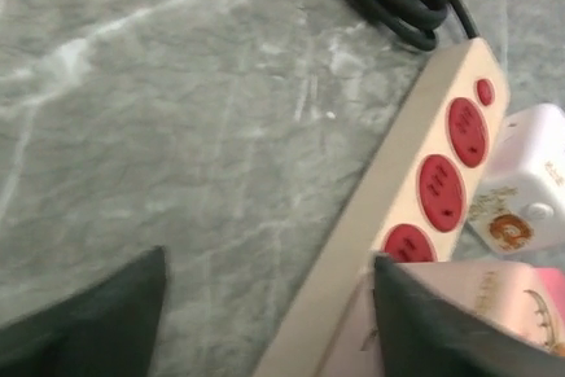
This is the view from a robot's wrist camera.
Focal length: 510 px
Query: Which side edge of the image is the white cube socket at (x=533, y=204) close to, left or right?
Result: Right.
Query: For a person standing where the camera is and facing the same way, which hand, left or right, is farther from the beige power strip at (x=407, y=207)?
Result: Left.
Query: If this photo were mirrored left-to-right, would the white cube socket appear on the left or right of the beige power strip?
Result: Left.
